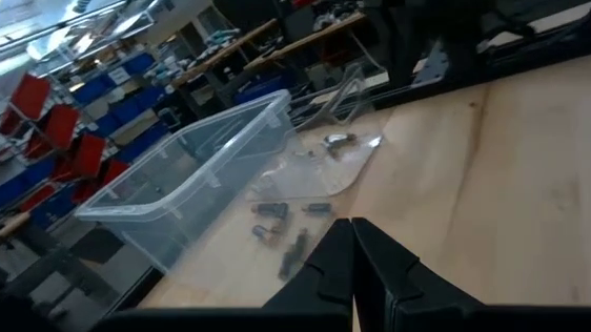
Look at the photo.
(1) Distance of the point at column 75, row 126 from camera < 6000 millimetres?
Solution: Yes
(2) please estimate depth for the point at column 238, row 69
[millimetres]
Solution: I'd estimate 3504 millimetres.
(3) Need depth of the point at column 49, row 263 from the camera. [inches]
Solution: Maybe 81.8 inches.
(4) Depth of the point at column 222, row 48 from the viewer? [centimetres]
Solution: Roughly 340.4 centimetres from the viewpoint.
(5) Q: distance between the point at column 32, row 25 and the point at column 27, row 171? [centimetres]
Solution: Just about 228.3 centimetres.
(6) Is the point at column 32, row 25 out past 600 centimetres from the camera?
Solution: No
